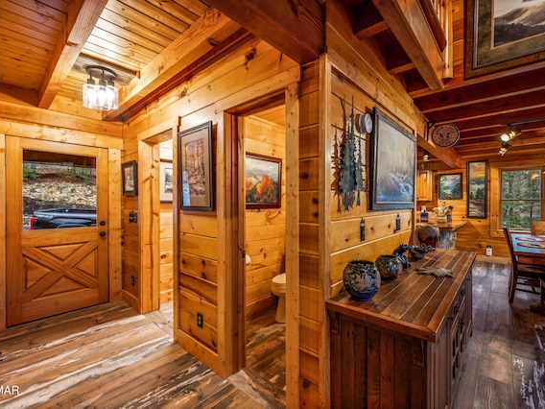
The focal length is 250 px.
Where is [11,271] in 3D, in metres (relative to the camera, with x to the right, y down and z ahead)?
(-2.76, 0.71, 2.82)

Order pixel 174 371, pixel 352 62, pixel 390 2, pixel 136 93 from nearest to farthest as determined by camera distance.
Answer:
pixel 390 2
pixel 352 62
pixel 174 371
pixel 136 93

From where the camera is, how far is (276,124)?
318 centimetres

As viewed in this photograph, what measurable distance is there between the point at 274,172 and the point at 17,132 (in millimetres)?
2807

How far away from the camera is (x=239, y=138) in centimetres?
200

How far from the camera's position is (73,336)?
260 cm

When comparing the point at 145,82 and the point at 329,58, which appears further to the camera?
the point at 145,82

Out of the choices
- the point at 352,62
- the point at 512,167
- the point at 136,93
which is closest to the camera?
the point at 352,62

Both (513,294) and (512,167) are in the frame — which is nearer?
(513,294)

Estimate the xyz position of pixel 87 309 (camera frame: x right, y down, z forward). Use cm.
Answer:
(-227, 130, 323)

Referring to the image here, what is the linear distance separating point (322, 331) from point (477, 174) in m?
6.48

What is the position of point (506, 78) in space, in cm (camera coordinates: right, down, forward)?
(230, -124, 240)

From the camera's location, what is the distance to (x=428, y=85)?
7.55ft

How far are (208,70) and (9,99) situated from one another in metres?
2.37

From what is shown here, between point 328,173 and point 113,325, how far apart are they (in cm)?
287

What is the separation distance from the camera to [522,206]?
5.41 metres

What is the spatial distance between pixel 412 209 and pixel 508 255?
486 centimetres

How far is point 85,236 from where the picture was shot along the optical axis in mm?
3261

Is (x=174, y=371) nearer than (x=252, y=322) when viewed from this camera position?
Yes

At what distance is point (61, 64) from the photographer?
6.97ft

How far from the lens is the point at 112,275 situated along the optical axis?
342 centimetres

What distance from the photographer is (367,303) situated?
1347 mm

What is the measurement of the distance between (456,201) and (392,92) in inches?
210
